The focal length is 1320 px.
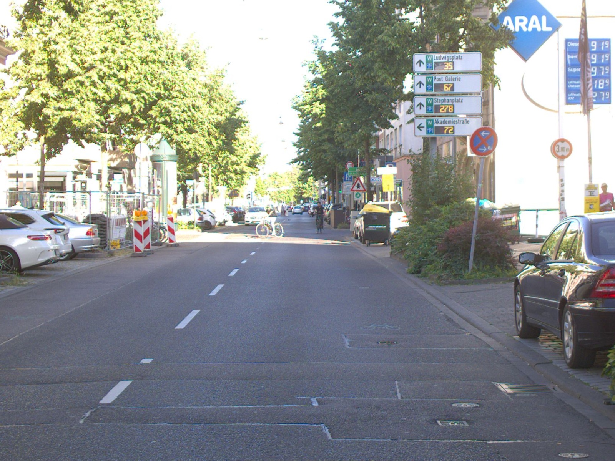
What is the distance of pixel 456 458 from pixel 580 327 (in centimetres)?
437

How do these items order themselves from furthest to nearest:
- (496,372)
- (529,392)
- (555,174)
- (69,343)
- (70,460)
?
(555,174), (69,343), (496,372), (529,392), (70,460)

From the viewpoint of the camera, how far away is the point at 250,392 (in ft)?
35.5

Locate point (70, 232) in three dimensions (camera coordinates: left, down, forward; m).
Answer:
(5.69, 0.04, 31.72)

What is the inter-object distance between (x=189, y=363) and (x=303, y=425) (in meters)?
3.63

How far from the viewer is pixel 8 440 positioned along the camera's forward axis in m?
8.64

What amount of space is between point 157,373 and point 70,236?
20.1 meters

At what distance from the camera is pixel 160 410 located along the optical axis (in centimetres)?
984

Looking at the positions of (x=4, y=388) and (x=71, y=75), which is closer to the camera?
(x=4, y=388)

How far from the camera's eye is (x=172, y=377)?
461 inches

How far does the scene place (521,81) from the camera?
154 feet

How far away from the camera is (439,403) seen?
33.6ft

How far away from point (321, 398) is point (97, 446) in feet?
8.28

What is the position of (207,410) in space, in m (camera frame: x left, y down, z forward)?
(0.75, 1.35, 9.93)

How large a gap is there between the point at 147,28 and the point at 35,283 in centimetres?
2722

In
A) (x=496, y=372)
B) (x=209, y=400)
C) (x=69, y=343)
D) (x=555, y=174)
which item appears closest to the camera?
(x=209, y=400)

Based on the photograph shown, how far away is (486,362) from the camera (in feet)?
42.2

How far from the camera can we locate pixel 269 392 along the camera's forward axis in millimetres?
10896

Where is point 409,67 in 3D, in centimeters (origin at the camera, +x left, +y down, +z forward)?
(-277, -439, 3568)

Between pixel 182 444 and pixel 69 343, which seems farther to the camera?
pixel 69 343

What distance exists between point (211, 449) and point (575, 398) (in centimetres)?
368

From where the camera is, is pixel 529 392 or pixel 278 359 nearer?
pixel 529 392

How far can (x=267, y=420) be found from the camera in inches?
372
